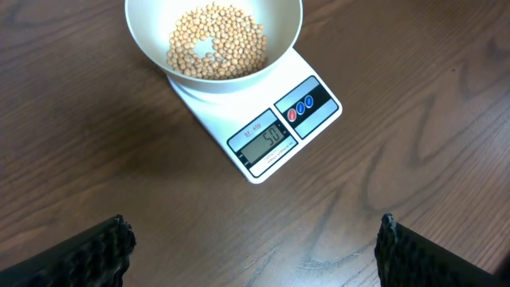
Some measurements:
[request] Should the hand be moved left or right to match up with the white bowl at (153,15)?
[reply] left
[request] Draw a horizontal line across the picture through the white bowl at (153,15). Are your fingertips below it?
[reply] yes
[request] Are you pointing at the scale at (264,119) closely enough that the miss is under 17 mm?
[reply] no
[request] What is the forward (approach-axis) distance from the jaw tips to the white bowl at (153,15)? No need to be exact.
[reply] 9 in
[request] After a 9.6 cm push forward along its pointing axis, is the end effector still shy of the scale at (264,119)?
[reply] yes
